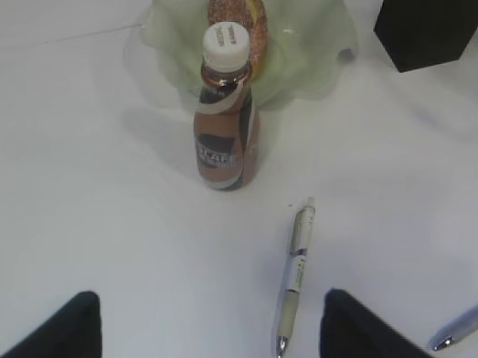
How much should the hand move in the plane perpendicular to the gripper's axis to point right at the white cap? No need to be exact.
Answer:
Right 1 cm, then up 6 cm
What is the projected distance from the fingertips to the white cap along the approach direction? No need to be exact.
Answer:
22 cm
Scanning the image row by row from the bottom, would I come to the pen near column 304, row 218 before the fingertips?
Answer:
No
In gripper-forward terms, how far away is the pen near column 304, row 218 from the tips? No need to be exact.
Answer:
27 cm
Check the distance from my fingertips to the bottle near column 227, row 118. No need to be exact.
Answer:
24 cm
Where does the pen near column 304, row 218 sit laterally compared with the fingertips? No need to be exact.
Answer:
Right 9 cm
